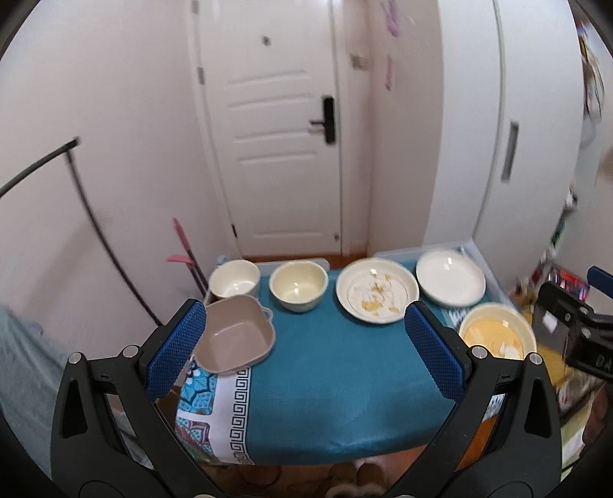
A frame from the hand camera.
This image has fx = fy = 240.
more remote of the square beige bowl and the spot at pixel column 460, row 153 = the spot at pixel column 460, row 153
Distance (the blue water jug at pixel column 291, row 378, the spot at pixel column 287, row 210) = no blue water jug in view
